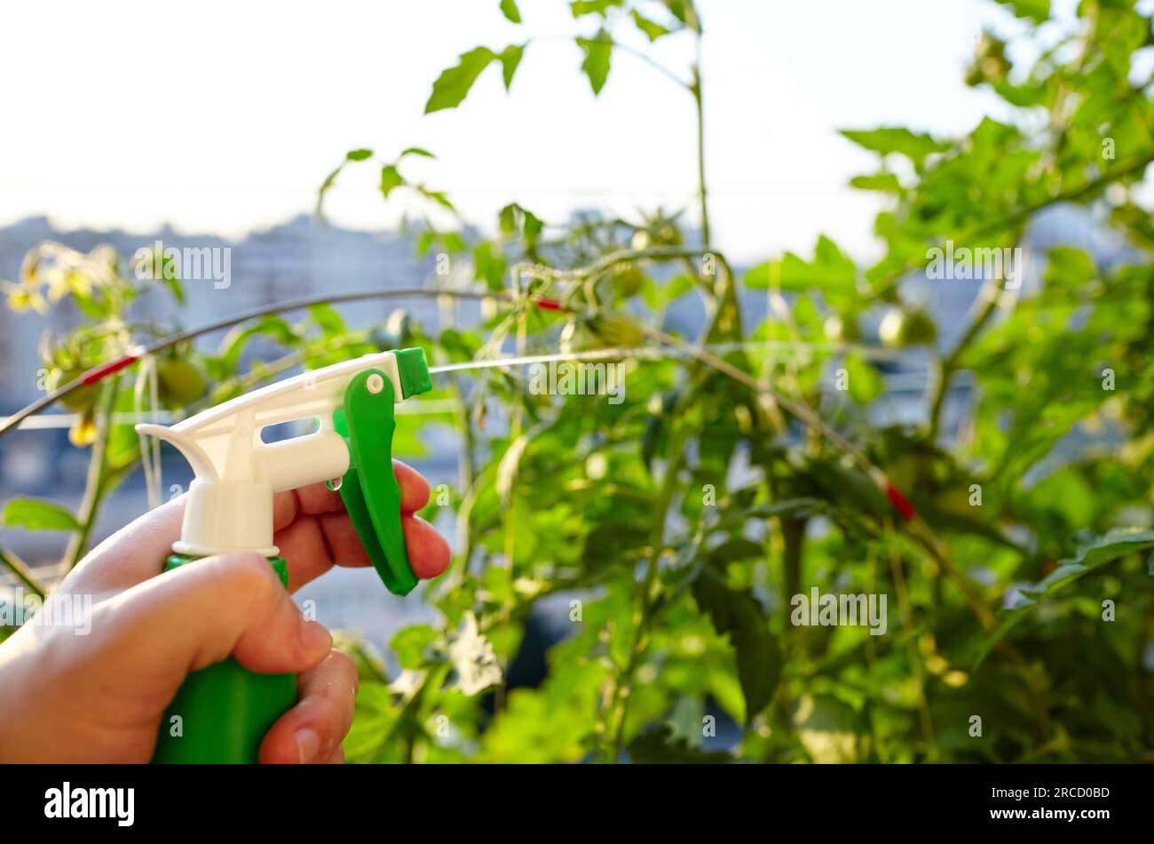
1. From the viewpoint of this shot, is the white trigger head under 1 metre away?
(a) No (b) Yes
(b) Yes
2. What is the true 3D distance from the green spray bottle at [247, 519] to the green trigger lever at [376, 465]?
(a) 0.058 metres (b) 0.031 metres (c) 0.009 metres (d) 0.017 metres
(a) 0.058 metres
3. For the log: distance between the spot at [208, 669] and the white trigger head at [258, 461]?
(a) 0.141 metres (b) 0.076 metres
(b) 0.076 metres
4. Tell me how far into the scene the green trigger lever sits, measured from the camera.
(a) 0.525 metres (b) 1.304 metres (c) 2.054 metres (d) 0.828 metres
(a) 0.525 metres
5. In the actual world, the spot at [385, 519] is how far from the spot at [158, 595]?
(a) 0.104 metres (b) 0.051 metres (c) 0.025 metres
(a) 0.104 metres
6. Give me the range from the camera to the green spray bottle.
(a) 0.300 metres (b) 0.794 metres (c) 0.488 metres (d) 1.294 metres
(c) 0.488 metres
